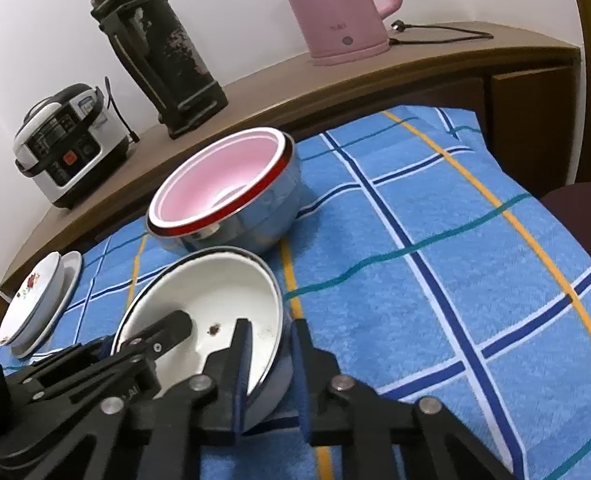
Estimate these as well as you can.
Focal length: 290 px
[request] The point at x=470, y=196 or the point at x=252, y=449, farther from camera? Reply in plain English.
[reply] My answer is the point at x=470, y=196.
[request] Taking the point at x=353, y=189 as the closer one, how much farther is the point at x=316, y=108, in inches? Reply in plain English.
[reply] Looks like 4 in.
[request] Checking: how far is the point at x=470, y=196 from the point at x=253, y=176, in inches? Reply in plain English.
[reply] I'd say 7 in.
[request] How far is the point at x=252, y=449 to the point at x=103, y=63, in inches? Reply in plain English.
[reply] roughly 33 in
